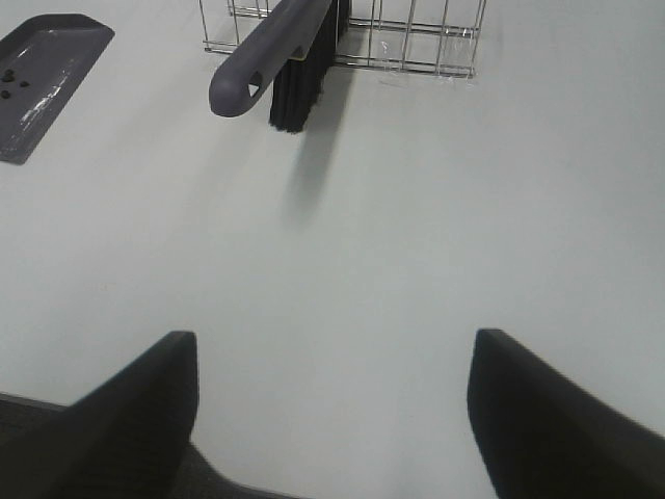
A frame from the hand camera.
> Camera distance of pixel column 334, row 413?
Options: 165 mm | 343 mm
343 mm
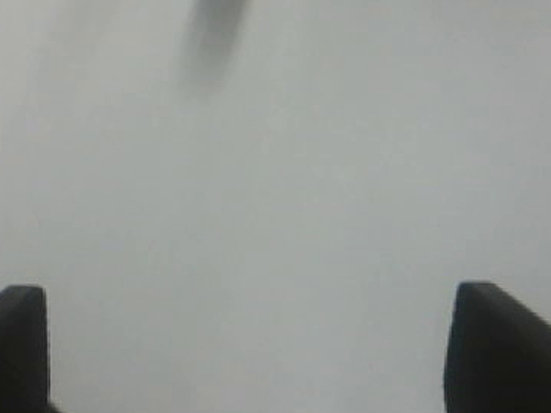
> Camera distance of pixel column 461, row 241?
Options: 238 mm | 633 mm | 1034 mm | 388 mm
388 mm
